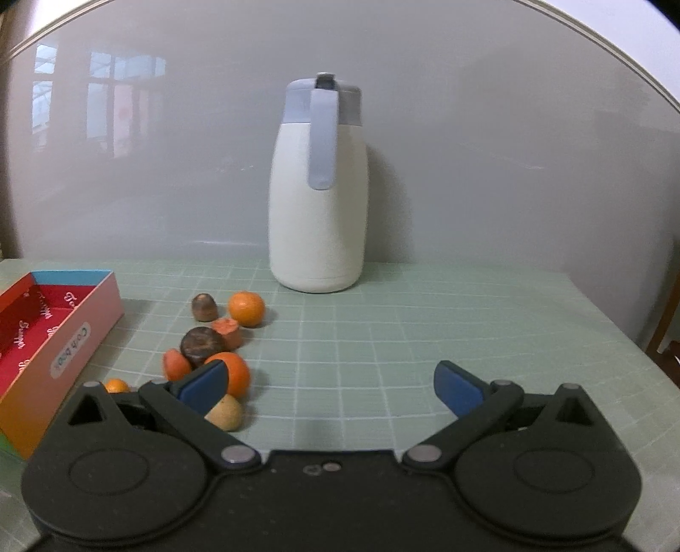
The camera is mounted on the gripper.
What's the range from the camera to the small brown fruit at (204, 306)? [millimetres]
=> The distance between the lens and the small brown fruit at (204, 306) is 333 millimetres.
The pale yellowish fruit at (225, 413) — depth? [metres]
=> In camera coordinates, the pale yellowish fruit at (225, 413) has a depth of 0.203 metres.
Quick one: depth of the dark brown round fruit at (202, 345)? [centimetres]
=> The depth of the dark brown round fruit at (202, 345) is 26.7 centimetres.
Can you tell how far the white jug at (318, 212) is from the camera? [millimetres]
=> The white jug at (318, 212) lies at roughly 360 millimetres from the camera.
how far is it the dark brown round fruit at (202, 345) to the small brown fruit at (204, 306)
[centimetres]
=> The estimated distance from the small brown fruit at (204, 306) to the dark brown round fruit at (202, 345) is 7.7 centimetres.
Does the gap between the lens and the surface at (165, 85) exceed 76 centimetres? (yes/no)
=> No.
